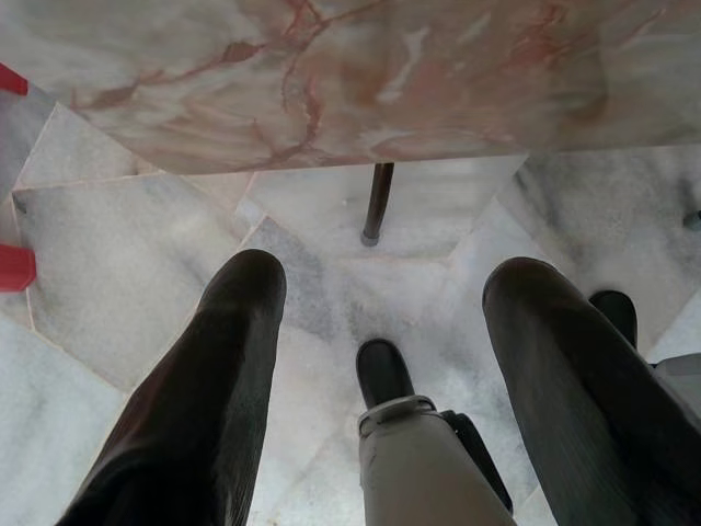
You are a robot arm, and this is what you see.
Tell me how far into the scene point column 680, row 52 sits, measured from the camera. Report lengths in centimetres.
21.8 cm
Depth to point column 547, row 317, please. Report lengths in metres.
0.079 m
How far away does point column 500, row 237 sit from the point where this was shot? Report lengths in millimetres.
649 mm
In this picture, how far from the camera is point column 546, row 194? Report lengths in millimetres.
650 mm
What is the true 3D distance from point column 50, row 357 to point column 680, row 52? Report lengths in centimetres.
79.2 cm
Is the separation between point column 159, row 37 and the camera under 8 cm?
no
